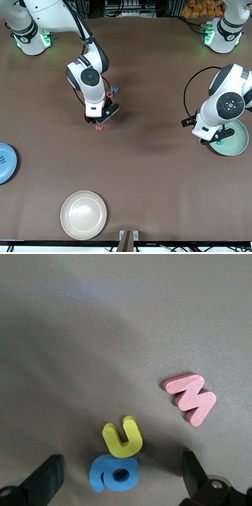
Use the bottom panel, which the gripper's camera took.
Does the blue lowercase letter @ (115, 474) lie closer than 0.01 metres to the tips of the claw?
No.

